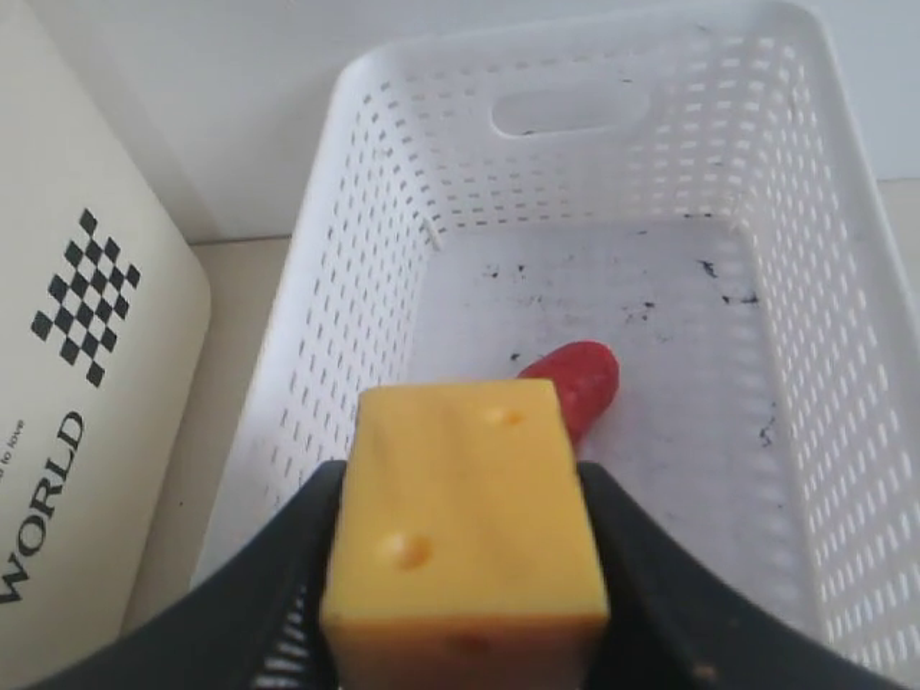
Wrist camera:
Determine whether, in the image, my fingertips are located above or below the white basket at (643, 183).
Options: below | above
below
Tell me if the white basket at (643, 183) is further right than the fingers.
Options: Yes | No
Yes
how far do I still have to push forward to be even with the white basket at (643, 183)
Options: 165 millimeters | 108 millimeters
165 millimeters
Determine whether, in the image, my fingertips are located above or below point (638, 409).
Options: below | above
below
